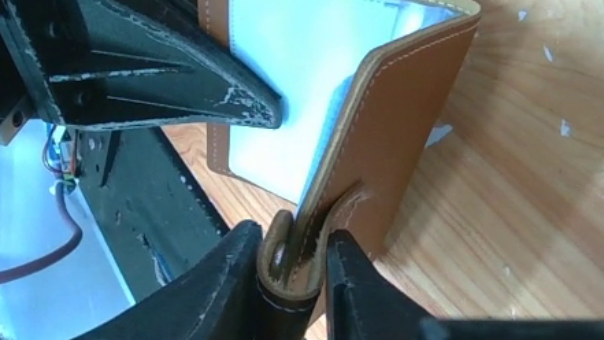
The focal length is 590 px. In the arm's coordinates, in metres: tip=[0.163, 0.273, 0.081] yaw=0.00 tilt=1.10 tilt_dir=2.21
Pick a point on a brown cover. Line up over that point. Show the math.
Brown cover: at (404, 78)
Spot straight below the gripper: (457, 207)
Error right in the picture ≈ 0.020 m (measured parallel to the ground, though from here the point appears left of the landing spot)
Error up in the picture ≈ 0.039 m
Picture right, in the arm's axes = (cos(yaw), sin(yaw)) = (cos(0.00), sin(0.00)) = (1.000, 0.000)
Picture up, in the arm's axes = (-sin(yaw), cos(yaw)) = (0.000, 1.000)
Move = error right × picture right + error up × picture up = 0.020 × (1.000, 0.000) + 0.039 × (0.000, 1.000) = (0.020, 0.039) m
New position = tip + move = (0.163, 0.273) + (0.020, 0.039) = (0.183, 0.312) m
Length of the move = √(0.020² + 0.039²) = 0.044 m
Already lined up (within 0.02 m)? 0.044 ≥ 0.02, so no
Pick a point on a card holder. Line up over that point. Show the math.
Card holder: at (352, 37)
Spot straight below the gripper: (457, 207)
Error right in the picture ≈ -0.016 m
Error up in the picture ≈ 0.054 m
Picture right, in the arm's axes = (cos(yaw), sin(yaw)) = (cos(0.00), sin(0.00)) = (1.000, 0.000)
Picture up, in the arm's axes = (-sin(yaw), cos(yaw)) = (0.000, 1.000)
Move = error right × picture right + error up × picture up = -0.016 × (1.000, 0.000) + 0.054 × (0.000, 1.000) = (-0.016, 0.054) m
New position = tip + move = (0.163, 0.273) + (-0.016, 0.054) = (0.147, 0.327) m
Length of the move = √((-0.016)² + 0.054²) = 0.056 m
Already lined up (within 0.02 m)? 0.056 ≥ 0.02, so no
